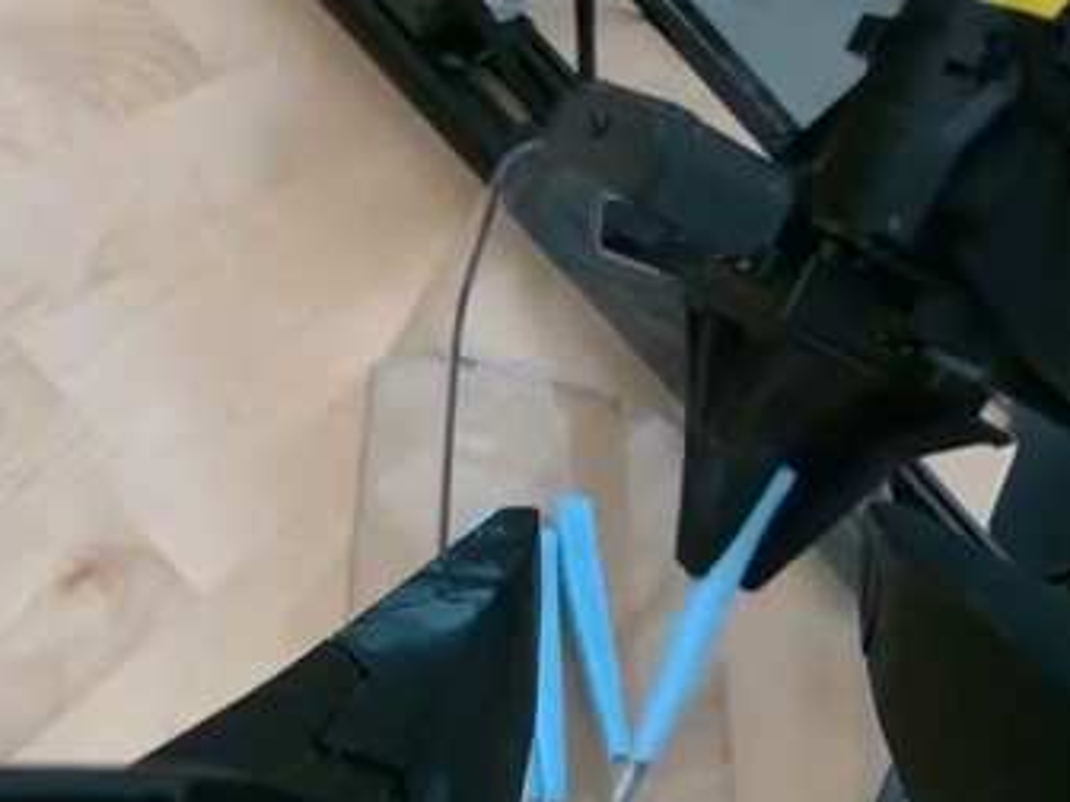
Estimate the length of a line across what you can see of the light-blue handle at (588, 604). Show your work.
Real span ≈ 9.0 cm
Edge pixels: (570, 496), (614, 760)
Span in the image = sqrt((614 - 570)^2 + (760 - 496)^2) = 268 px
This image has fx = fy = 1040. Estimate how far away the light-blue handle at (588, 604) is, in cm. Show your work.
Distance = focal length * real span / span in the image = 1040 * 9.0 / 268 = 34.9 cm
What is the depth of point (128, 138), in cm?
35.1
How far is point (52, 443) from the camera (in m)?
0.292
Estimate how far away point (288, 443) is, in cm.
33.4
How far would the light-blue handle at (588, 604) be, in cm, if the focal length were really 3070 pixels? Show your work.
Distance = focal length * real span / span in the image = 3070 * 9.0 / 268 = 103.1 cm
